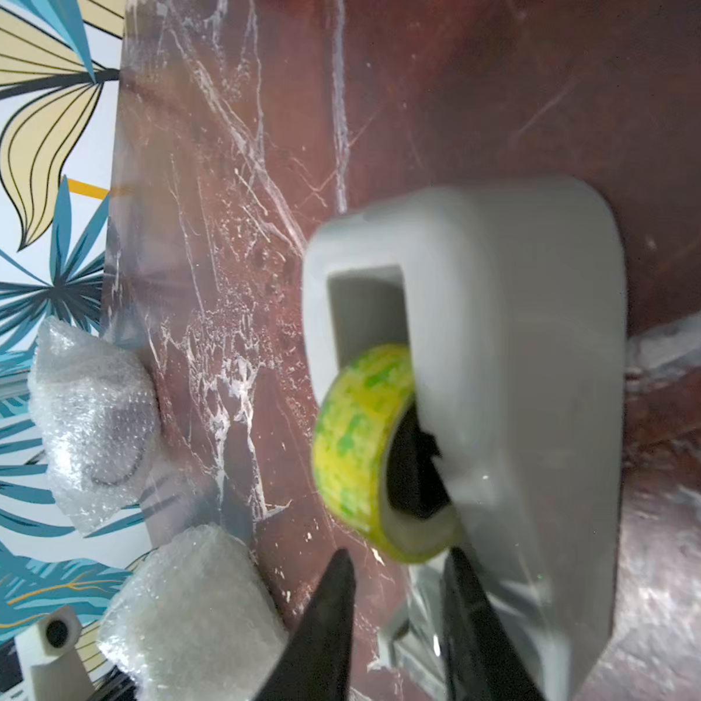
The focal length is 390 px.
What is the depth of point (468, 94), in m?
0.104
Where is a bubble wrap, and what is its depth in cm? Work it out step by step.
Position in the image: (92, 405)
Edges: (72, 326), (118, 509)
Apparent size = √((118 − 72)² + (509 − 326)²) = 189 px
Physical size ≈ 19.5 cm
Distance from the camera = focal length × physical size / apparent size = 390 × 19.5 / 189 = 40.2 cm
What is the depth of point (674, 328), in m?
0.082
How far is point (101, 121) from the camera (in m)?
0.365
